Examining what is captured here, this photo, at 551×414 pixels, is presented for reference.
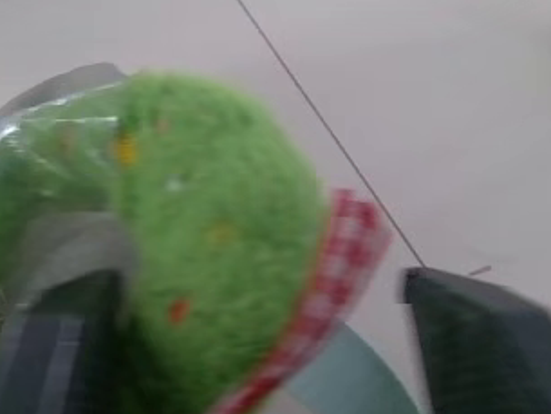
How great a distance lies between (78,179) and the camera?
0.10 meters

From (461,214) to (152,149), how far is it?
0.26 meters

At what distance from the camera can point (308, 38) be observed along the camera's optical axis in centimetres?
42.3

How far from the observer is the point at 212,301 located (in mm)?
90

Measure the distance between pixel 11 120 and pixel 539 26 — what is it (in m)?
0.39

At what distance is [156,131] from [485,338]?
0.05 metres

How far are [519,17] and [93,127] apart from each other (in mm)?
390

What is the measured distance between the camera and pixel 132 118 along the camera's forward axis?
0.323ft

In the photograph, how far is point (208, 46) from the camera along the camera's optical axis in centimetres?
41.4

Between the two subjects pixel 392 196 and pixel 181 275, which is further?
pixel 392 196

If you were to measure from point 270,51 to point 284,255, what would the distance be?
33.6 centimetres

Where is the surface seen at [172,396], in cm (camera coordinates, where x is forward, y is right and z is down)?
(8.9, -1.3, 2.4)

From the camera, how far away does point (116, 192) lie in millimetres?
96

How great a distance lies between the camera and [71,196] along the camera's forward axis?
0.318 feet

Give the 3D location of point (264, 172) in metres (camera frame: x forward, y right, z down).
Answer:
(0.095, -0.002, -0.004)

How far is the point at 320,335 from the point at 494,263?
24.2 cm

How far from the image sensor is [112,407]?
0.08 meters

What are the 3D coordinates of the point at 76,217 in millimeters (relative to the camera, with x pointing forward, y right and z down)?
(98, -28, 1)

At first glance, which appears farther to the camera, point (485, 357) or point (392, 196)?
point (392, 196)

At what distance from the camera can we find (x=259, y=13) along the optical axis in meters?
0.44
